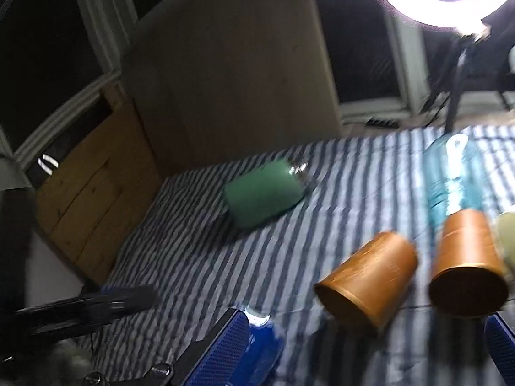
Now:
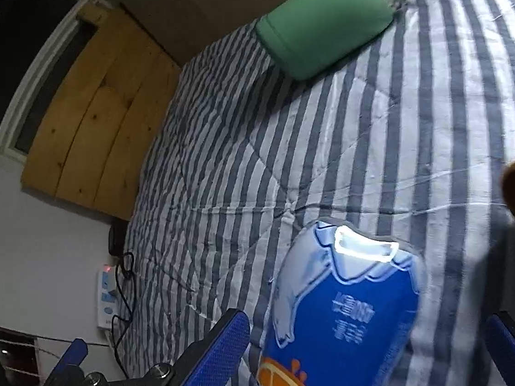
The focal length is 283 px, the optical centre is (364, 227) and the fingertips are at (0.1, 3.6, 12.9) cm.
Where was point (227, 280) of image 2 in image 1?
[182, 338]
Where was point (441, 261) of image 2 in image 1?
[294, 335]
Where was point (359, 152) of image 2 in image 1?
[266, 278]
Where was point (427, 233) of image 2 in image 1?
[290, 321]
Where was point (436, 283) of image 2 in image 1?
[290, 345]
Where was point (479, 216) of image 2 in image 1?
[316, 314]
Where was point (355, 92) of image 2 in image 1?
[271, 243]
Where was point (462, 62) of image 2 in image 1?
[329, 232]
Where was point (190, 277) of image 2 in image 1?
[155, 334]
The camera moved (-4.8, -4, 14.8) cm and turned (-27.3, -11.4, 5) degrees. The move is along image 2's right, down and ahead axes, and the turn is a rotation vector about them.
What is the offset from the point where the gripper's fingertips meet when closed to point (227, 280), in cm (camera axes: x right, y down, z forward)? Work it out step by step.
Match in image 1: (182, 338)
Lens distortion: too large to triangulate
Depth ≈ 20.3 cm
Right of the camera ≈ -10.9 cm
Down from the camera ≈ 4.2 cm
From the fingertips = (right, down, depth) − fingertips = (-10.9, 4.2, 20.3) − (0.1, 3.6, 12.9) = (-11.0, 0.6, 7.4) cm
Between the fingers? no
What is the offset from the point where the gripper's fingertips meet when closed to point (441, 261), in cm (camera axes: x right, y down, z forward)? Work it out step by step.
Match in image 1: (294, 335)
Lens distortion: too large to triangulate
Depth ≈ 13.7 cm
Right of the camera ≈ 3.9 cm
Down from the camera ≈ 1.7 cm
From the fingertips = (right, down, depth) − fingertips = (3.9, 1.7, 13.7) − (0.1, 3.6, 12.9) = (3.8, -1.9, 0.8) cm
Between the fingers? maybe
